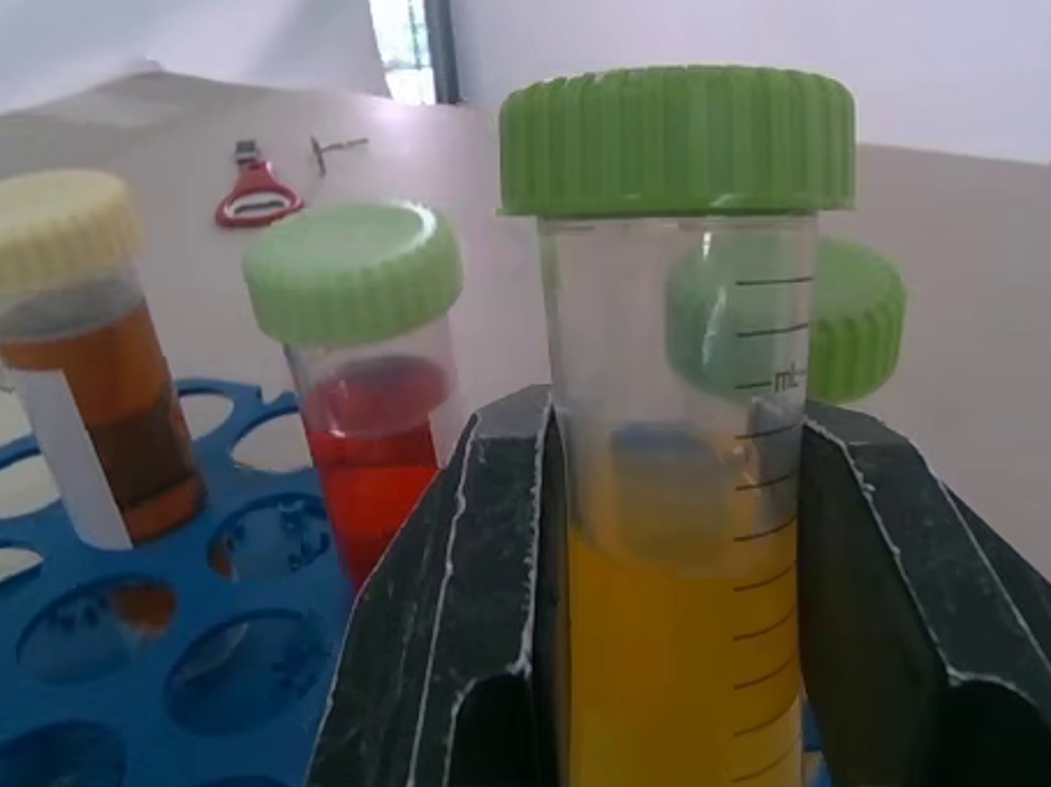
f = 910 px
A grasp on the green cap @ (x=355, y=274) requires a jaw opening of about 4 cm.
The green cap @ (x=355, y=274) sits 15 cm from the camera.
